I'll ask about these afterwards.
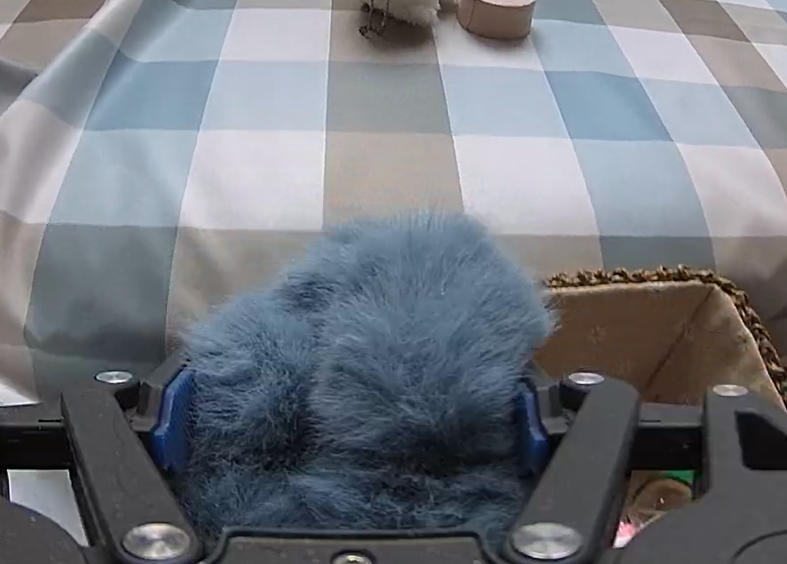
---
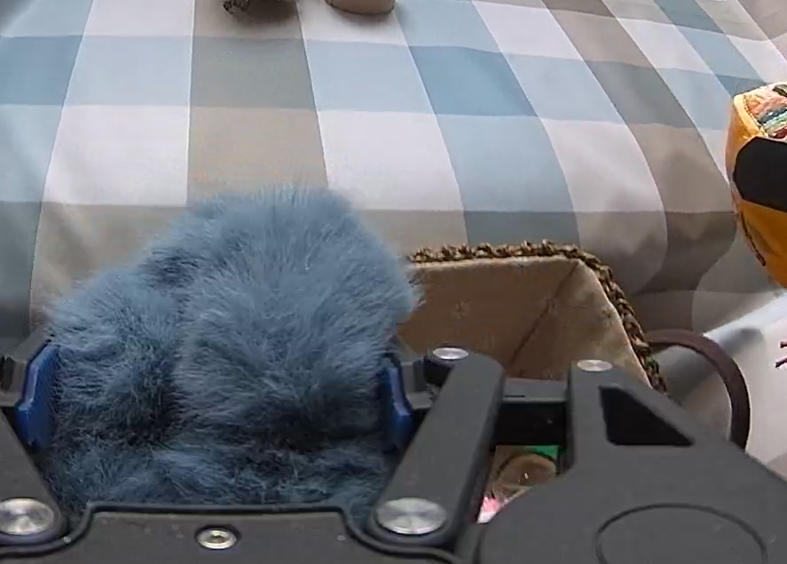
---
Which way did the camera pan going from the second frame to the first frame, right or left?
left
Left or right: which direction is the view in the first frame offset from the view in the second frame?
left
